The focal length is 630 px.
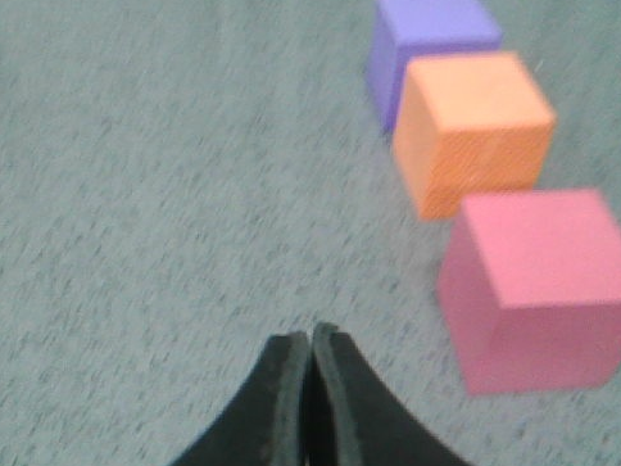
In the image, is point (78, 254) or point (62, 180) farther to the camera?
point (62, 180)

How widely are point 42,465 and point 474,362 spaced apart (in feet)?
0.566

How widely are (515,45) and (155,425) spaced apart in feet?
1.268

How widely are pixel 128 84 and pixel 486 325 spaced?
30.0cm

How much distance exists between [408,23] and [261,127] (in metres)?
0.109

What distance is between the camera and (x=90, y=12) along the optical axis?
1.647ft

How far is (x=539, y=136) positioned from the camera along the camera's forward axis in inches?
12.30

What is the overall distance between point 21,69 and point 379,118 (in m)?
0.249

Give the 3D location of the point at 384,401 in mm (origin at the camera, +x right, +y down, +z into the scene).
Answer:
(11, 25, 92)

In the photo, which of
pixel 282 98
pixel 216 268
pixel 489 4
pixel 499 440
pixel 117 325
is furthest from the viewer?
pixel 489 4

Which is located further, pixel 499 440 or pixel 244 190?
pixel 244 190

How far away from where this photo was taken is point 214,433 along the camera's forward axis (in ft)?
0.269

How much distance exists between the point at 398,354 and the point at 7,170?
0.801ft

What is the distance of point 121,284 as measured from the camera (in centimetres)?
30.3

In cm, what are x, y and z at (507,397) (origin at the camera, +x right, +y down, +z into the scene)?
(8.3, 6.9, 26.7)

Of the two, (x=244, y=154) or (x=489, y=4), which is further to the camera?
(x=489, y=4)

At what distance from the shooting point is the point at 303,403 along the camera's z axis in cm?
10.1

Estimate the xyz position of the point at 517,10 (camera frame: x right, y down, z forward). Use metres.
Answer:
(0.172, -0.184, 0.526)

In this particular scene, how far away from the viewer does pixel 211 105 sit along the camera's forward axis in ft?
1.356

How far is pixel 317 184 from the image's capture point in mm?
361

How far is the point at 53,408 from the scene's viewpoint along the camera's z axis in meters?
0.256

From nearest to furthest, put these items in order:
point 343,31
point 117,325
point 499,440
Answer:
point 499,440, point 117,325, point 343,31

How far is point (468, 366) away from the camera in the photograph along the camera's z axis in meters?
0.264
